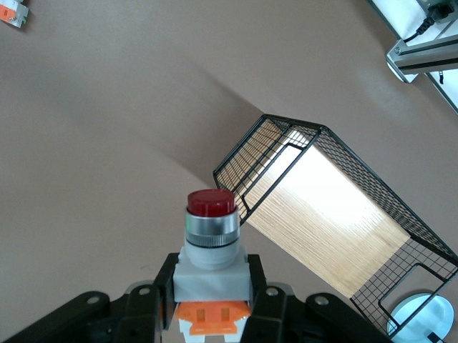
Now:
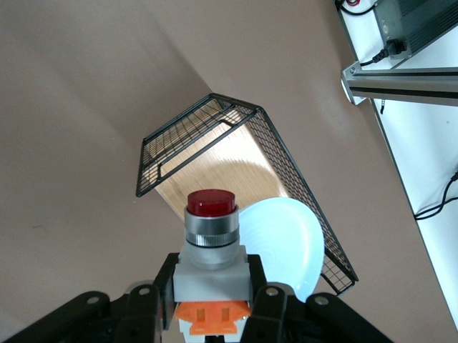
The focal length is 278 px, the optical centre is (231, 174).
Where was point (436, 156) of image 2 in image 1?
out of view
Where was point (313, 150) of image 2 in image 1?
[375, 139]
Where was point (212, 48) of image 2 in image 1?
[254, 74]
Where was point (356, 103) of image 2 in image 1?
[410, 80]
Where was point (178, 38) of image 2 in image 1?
[223, 76]
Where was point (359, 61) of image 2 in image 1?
[402, 38]
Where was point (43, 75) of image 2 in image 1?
[122, 141]
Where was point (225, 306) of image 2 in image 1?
moved
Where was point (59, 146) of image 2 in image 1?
[146, 195]
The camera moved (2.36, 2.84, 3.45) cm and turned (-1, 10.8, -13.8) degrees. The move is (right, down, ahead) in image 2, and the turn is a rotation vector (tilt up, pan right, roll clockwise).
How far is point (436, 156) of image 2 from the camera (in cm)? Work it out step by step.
Same point in image 1: out of view, so can't triangulate
Depth by eye ~ 70.0 cm
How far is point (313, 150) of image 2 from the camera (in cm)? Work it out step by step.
Same point in image 1: (375, 139)
Lens distortion: small
Without the rotation = (375, 139) rotated by (1, -10.8, 13.8) degrees = (319, 164)
Parallax in y = 164 - 150 = 14 px
Pixels from centre = 164 - 174 = -10 px
Depth = (focal length * move down - pixels from centre * move ahead) / parallax = (278 * 2.84 - (-10) * 3.45) / 14 = (789.52 - (-34.5)) / 14 = 824.02 / 14 = 58.9 cm
